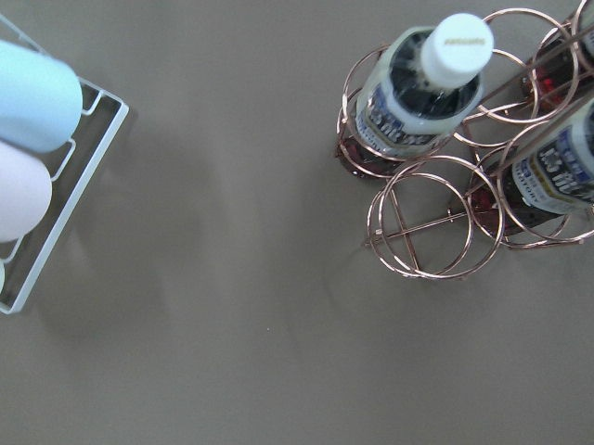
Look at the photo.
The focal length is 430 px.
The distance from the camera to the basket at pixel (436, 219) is 472 millimetres.
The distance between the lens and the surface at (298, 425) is 491 millimetres.
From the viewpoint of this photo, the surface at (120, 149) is 542 millimetres away.
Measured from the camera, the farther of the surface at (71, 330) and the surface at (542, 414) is the surface at (71, 330).
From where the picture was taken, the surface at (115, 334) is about 530 millimetres away.
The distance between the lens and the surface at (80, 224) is 540 millimetres.
